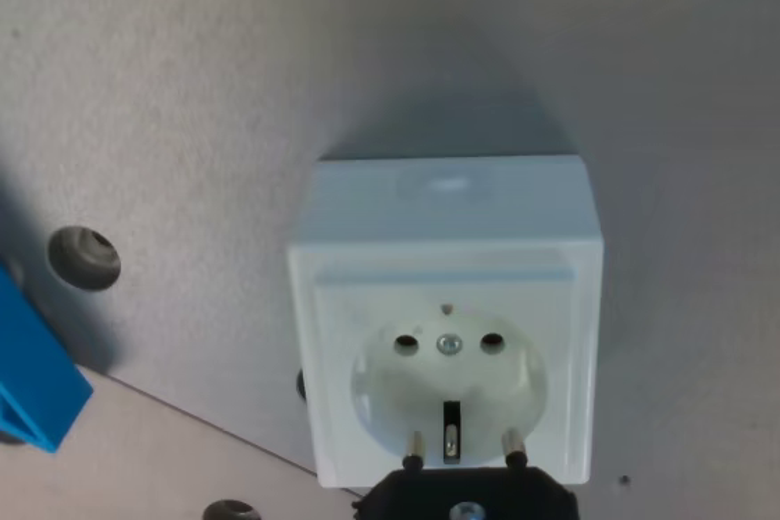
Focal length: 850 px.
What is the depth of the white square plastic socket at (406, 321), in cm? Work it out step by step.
Actual size ≈ 5.9 cm
Opposite edges: (297, 323), (597, 319)
Size in the image = √((597 - 297)² + (323 - 319)²) = 300 px
Distance from the camera = focal length × actual size / size in the image = 850 × 5.9 / 300 = 16.7 cm
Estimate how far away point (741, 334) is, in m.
0.220
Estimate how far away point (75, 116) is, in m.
0.197
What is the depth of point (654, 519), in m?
0.252
